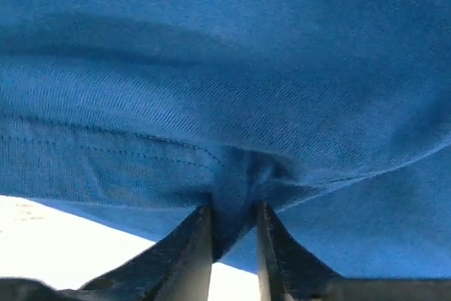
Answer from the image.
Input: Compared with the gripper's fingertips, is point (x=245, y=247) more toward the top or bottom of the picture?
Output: Bottom.
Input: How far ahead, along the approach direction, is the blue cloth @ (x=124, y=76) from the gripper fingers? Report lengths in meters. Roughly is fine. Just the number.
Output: 0.02
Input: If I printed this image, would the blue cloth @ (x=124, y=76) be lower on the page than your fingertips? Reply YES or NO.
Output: NO.
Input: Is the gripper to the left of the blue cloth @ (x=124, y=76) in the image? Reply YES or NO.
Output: NO.
